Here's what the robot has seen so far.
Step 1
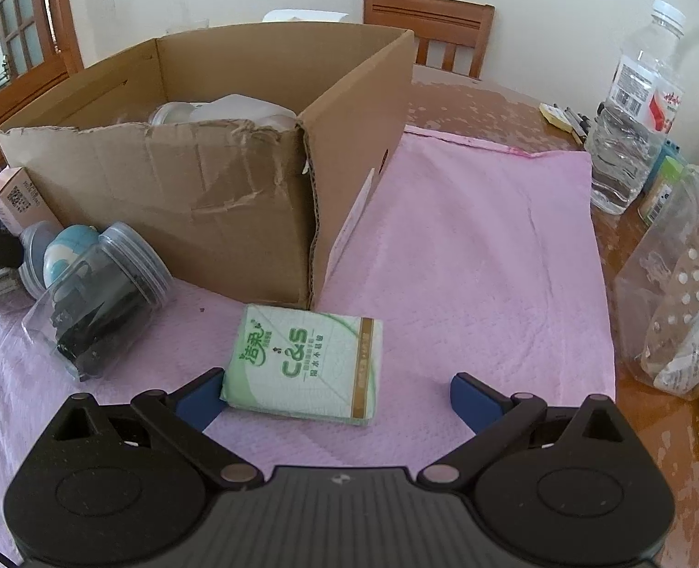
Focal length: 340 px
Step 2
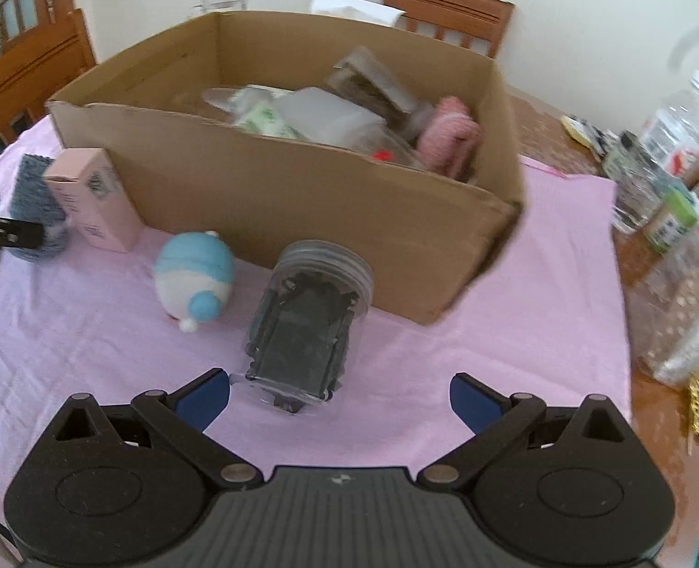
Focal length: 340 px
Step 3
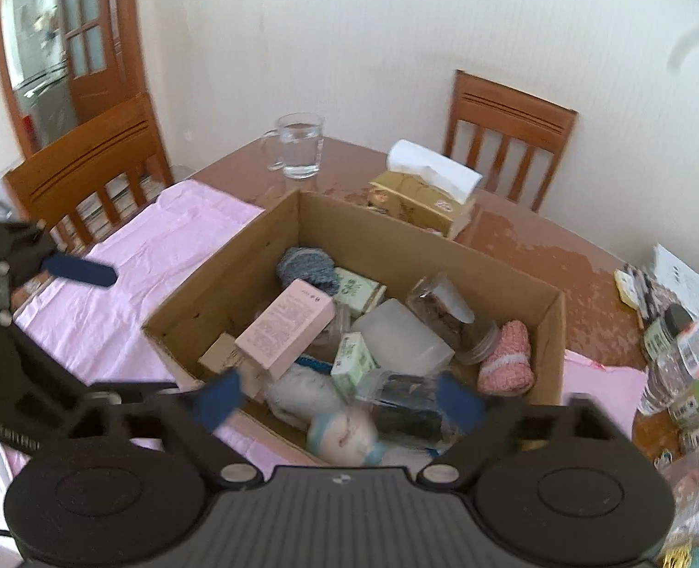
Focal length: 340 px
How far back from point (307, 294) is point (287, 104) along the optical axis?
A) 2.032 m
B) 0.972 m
B
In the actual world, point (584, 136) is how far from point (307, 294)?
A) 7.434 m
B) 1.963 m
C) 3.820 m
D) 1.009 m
D
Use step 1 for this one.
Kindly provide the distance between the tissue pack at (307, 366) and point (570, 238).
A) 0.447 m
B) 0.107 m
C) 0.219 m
C
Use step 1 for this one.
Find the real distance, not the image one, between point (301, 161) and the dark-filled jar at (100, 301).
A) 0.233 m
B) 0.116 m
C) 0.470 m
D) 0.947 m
B
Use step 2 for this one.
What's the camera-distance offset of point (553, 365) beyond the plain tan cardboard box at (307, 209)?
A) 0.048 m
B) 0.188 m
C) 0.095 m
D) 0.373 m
A
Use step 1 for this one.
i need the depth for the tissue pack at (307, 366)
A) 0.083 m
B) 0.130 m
B
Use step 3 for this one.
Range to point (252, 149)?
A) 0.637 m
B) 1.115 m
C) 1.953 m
A
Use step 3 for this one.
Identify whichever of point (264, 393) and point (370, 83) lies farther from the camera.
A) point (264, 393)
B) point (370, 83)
B
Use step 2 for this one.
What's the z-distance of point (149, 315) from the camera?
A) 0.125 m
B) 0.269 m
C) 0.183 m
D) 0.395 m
C
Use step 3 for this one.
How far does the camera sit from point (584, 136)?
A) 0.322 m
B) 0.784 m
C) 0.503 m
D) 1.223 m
B
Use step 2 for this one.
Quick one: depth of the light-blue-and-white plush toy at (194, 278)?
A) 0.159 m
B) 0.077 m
A
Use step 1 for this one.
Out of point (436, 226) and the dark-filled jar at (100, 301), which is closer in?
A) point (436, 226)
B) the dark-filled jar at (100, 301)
B
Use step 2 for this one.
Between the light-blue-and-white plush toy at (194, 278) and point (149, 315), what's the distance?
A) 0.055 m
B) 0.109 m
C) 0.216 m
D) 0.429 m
A
